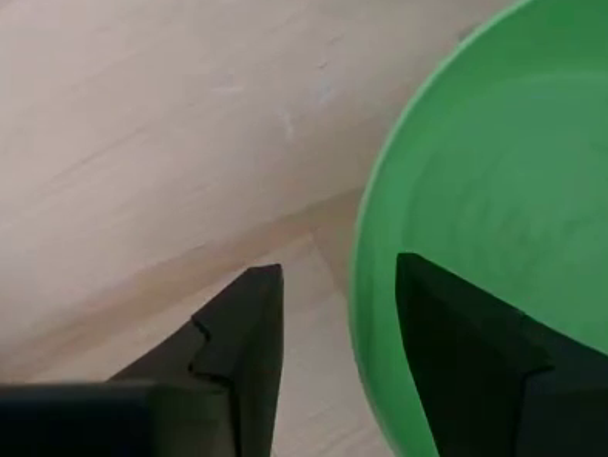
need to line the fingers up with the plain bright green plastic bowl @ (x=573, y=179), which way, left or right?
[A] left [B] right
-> B
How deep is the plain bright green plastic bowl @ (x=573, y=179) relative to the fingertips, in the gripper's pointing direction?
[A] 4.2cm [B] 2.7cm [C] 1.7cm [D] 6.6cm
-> B
